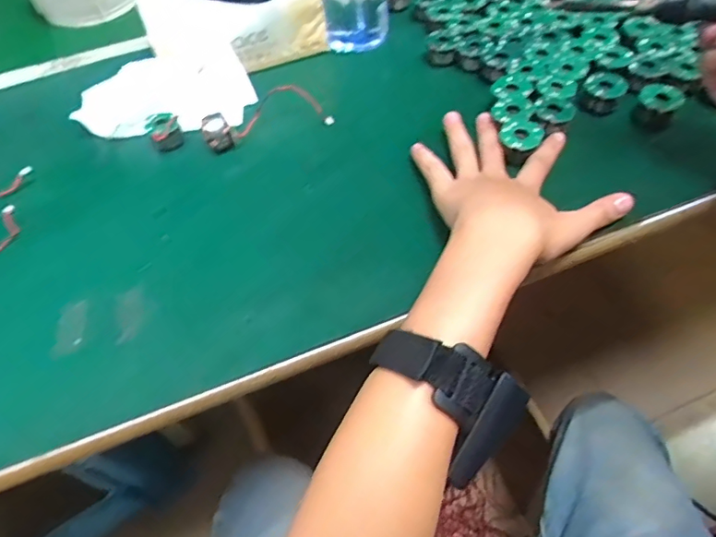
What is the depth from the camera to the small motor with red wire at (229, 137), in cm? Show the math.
Edge pixels: (201, 133), (318, 102)
Real span parallel to the image plane ≈ 10.1 cm
Apparent span = √((318 − 201)² + (133 − 102)²) = 121 px
Focal length ≈ 530 px
Depth = focal length × real span ÷ apparent span = 530 × 10.1 ÷ 121 = 44.2 cm
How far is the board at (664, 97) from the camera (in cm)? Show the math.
Edge pixels: (639, 91), (683, 104)
Real span parallel to the image plane ≈ 3.7 cm
Apparent span = √((683 − 639)² + (104 − 91)²) = 46 px
Depth = focal length × real span ÷ apparent span = 530 × 3.7 ÷ 46 = 42.6 cm
